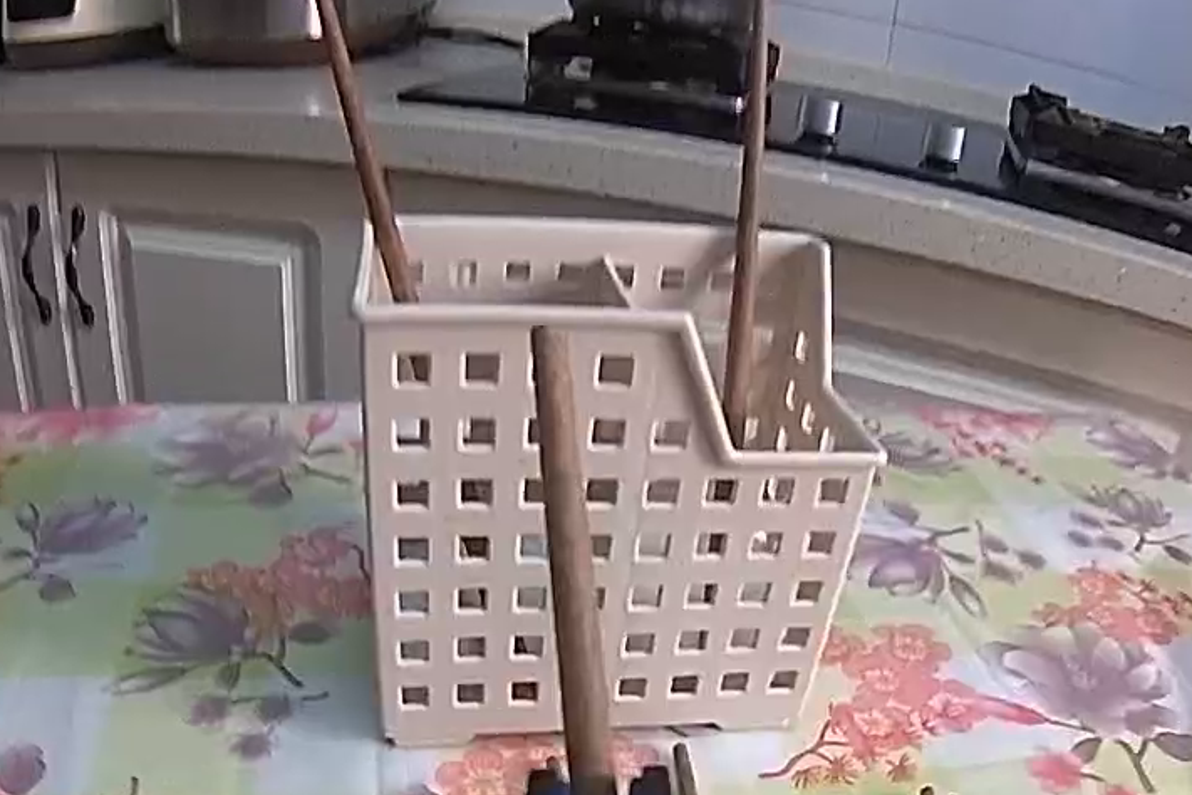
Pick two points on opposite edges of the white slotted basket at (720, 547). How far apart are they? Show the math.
True size ≈ 14.2 cm
Edge pixels: (367, 484), (881, 456)
Size in the image = √((881 − 367)² + (484 − 456)²) = 515 px
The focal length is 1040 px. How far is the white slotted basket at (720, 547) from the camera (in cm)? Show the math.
Depth = focal length × true size ÷ size in the image = 1040 × 14.2 ÷ 515 = 28.7 cm
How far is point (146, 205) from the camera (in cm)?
86.2
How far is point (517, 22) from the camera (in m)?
1.227
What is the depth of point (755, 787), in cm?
32.3
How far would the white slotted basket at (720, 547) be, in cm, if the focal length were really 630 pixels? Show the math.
Depth = focal length × true size ÷ size in the image = 630 × 14.2 ÷ 515 = 17.4 cm
